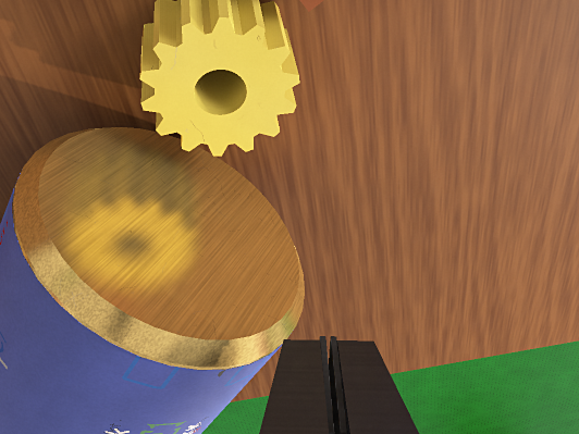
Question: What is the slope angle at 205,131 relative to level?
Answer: 0°

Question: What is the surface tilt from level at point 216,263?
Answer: 90°

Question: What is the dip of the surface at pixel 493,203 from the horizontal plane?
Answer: 0°

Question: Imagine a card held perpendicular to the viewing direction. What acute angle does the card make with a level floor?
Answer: 44°

